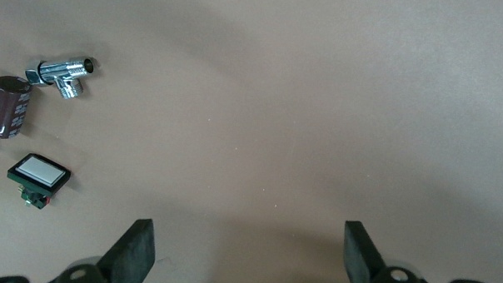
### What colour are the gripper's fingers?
The gripper's fingers are black.

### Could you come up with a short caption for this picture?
A robot gripper hovers over a pale surface with a few small objects off to one side.

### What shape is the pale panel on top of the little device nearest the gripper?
Roughly rectangular

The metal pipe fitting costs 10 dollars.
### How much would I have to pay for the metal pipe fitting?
The metal pipe fitting costs 10 dollars.

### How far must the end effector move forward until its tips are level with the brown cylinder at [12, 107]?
16.1 centimeters

